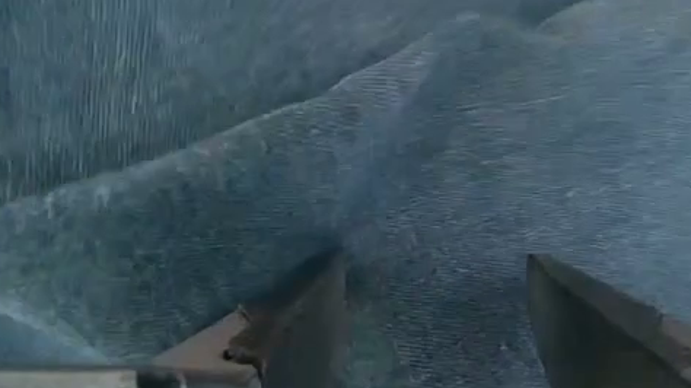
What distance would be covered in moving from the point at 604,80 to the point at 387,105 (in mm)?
58

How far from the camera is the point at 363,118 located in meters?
0.11

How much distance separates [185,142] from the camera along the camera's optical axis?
0.12 m

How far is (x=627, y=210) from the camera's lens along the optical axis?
11.4cm

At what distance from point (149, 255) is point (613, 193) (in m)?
0.11

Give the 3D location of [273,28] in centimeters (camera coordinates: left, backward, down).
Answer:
(1.8, -12.3, -4.2)

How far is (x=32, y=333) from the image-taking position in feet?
0.36

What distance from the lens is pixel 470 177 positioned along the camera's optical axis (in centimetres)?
11.7

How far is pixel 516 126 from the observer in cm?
11.7

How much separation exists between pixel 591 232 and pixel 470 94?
1.84 inches

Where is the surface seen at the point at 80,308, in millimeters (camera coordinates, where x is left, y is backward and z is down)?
(58, -110, 25)

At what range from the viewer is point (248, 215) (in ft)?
0.37

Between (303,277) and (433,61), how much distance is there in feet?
0.21

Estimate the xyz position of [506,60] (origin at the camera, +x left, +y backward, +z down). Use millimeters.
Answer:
(-42, -119, -35)

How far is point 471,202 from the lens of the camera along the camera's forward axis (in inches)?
4.59

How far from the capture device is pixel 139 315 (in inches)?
4.38

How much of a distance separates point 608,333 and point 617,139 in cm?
6.6

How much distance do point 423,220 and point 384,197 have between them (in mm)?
11
